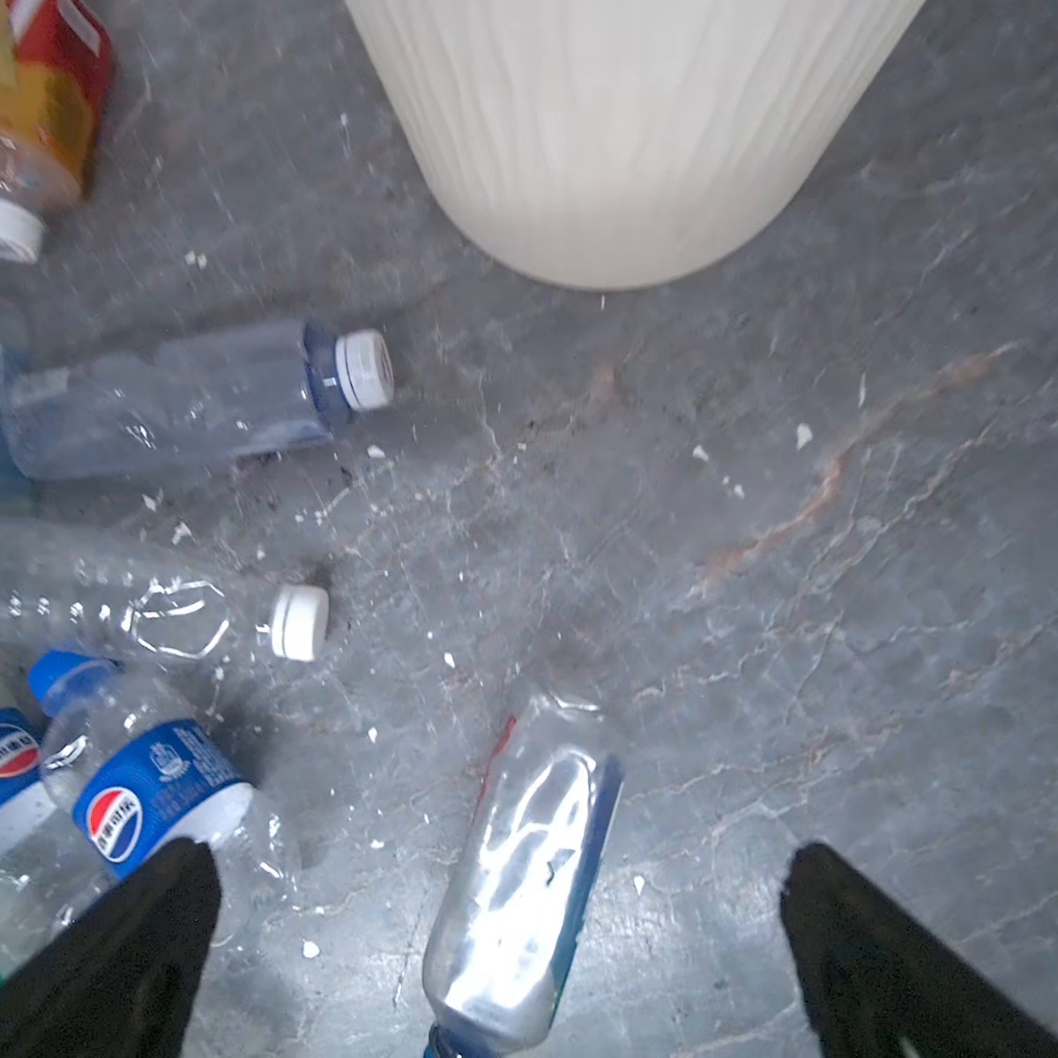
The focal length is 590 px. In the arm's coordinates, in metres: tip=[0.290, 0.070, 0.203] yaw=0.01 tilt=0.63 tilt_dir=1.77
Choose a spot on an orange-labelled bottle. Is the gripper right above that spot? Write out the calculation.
Orange-labelled bottle: pixel (33, 49)
Going straight down, the gripper lands at: (545, 717)
Error right in the image ≈ -0.249 m
Error up in the image ≈ 0.306 m
Image right, in the arm's axes = (cos(yaw), sin(yaw)) = (cos(0.01), sin(0.01)) = (1.000, 0.010)
Image up, in the arm's axes = (-sin(yaw), cos(yaw)) = (-0.010, 1.000)
Move = error right * image right + error up * image up = -0.249 * (1.000, 0.010) + 0.306 * (-0.010, 1.000) = (-0.252, 0.304) m
Target = tip + move = (0.290, 0.070) + (-0.252, 0.304) = (0.038, 0.374) m
Length of the move = sqrt((-0.252)^2 + 0.304^2) = 0.395 m
Lined up (within 0.02 m)? 0.395 >= 0.02, so no
